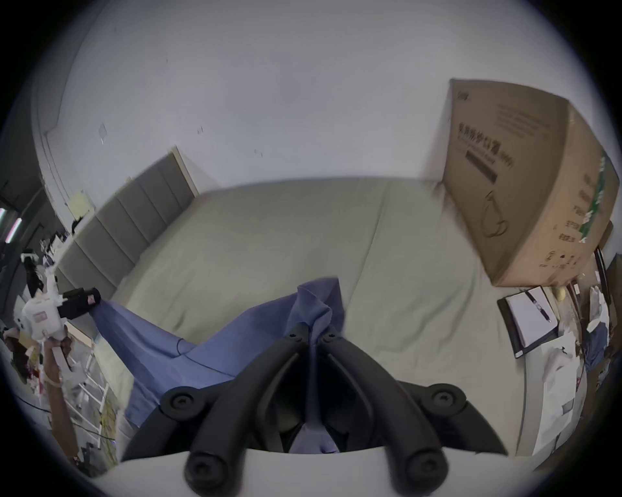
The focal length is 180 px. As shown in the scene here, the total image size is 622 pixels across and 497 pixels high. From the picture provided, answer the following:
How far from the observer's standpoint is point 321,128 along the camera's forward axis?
699mm

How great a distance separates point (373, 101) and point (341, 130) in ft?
0.631

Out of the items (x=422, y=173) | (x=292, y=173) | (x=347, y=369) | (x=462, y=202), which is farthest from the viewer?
(x=292, y=173)

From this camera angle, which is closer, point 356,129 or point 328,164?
point 356,129

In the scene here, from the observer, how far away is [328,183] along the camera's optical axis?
31.54 inches

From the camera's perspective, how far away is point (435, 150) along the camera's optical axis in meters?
0.625

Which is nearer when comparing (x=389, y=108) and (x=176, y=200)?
(x=389, y=108)

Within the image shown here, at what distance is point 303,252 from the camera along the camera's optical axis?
1.716 feet

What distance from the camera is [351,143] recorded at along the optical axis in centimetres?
72.0

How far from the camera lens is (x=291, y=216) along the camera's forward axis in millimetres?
659

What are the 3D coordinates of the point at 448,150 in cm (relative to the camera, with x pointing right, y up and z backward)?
(61.2, 43.7, -59.4)

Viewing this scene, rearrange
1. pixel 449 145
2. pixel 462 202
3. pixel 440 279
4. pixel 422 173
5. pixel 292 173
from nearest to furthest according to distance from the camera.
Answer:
pixel 440 279, pixel 462 202, pixel 449 145, pixel 422 173, pixel 292 173

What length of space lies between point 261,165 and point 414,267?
86.1cm

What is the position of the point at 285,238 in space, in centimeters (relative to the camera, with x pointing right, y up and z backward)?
(-8.1, 3.2, -57.7)

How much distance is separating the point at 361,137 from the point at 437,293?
67.8cm

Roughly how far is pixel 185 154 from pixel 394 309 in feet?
4.390

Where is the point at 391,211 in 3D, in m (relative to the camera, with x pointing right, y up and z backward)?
(0.278, 0.130, -0.591)

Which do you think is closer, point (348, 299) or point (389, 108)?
point (348, 299)

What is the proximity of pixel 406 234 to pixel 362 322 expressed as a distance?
0.991 feet

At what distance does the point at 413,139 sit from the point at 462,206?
0.354 meters

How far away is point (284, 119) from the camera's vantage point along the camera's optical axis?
69.3 cm

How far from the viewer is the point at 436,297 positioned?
0.352 meters

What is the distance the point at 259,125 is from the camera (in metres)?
0.731
